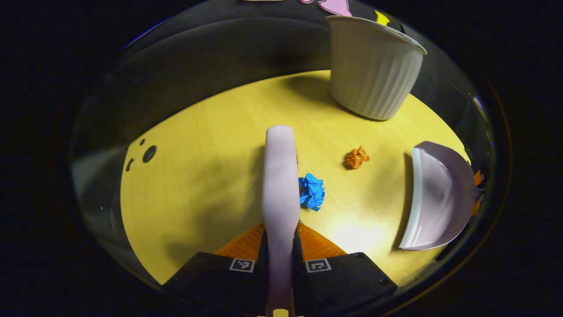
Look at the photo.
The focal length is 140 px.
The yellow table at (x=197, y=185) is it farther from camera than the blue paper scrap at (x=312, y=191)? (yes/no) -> Yes
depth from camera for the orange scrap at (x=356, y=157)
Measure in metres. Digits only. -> 0.185
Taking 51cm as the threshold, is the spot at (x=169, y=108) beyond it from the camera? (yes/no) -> No
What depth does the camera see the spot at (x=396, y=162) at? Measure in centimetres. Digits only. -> 19.3
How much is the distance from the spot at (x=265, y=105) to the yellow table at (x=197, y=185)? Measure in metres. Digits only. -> 0.224
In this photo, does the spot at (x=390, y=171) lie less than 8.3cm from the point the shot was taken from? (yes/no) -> No
